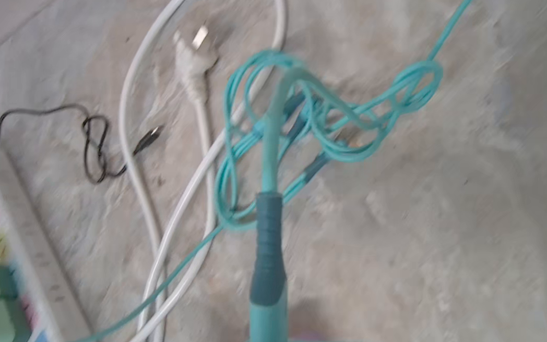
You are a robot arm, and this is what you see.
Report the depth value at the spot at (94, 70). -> 41.1 cm
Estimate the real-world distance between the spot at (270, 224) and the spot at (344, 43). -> 20.5 cm
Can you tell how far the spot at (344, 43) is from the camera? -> 25.4 cm
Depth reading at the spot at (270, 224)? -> 7.9 cm
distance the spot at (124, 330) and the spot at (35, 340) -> 7.9 cm
